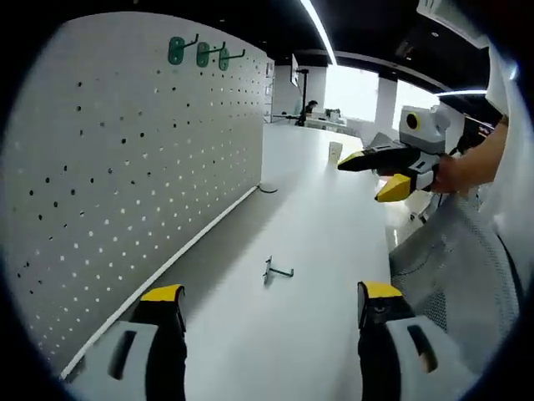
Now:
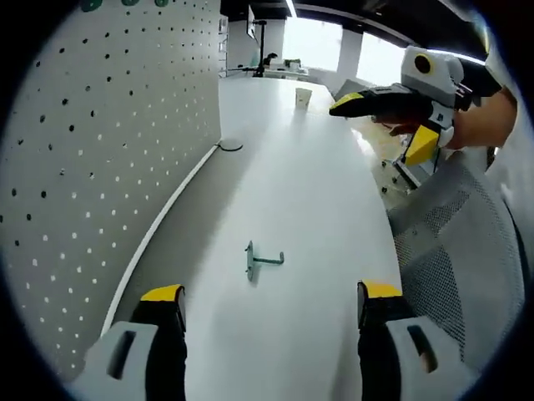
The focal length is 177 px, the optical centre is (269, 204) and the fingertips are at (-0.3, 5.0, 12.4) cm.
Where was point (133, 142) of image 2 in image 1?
[186, 177]
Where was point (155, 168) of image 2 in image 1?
[199, 200]
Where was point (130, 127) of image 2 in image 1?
[186, 166]
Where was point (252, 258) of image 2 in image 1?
[269, 268]
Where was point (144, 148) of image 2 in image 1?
[194, 183]
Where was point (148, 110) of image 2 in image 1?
[201, 155]
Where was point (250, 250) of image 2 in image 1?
[269, 262]
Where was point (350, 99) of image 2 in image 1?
[353, 157]
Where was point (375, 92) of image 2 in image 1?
[376, 150]
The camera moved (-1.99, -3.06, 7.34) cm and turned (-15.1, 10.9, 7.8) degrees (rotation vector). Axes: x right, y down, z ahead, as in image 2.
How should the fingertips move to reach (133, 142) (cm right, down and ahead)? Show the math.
Same point in image 1: (186, 177)
Lens distortion: too large to triangulate
Estimated depth ≈ 14.4 cm
Right of the camera ≈ -15.2 cm
Down from the camera ≈ -6.8 cm
Offset = (right, down, depth) - fingertips = (-15.2, -6.8, 14.4) - (-0.3, 5.0, 12.4) = (-14.9, -11.8, 2.0) cm
If I closed now, would that point be between the fingertips? no
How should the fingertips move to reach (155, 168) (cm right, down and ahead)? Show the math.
Same point in image 1: (199, 200)
Lens distortion: too large to triangulate
Estimated depth ≈ 19.7 cm
Right of the camera ≈ -15.2 cm
Down from the camera ≈ -4.8 cm
Offset = (right, down, depth) - fingertips = (-15.2, -4.8, 19.7) - (-0.3, 5.0, 12.4) = (-14.9, -9.8, 7.3) cm
If I closed now, would that point be between the fingertips? no
